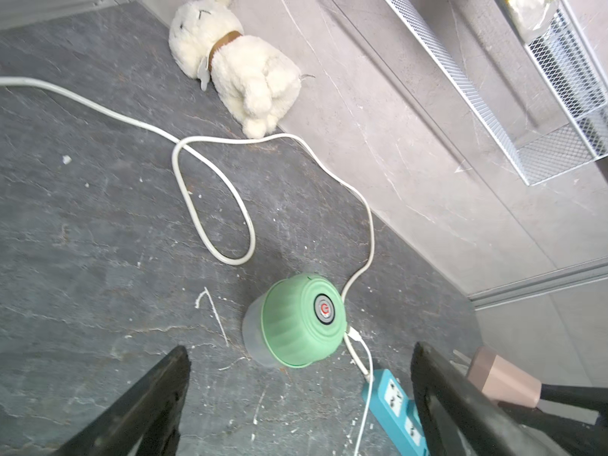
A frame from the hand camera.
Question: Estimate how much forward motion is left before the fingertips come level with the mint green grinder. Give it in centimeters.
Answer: 11.5 cm.

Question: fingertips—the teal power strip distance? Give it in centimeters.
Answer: 37.2 cm.

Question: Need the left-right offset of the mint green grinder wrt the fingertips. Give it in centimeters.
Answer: 0.8 cm left.

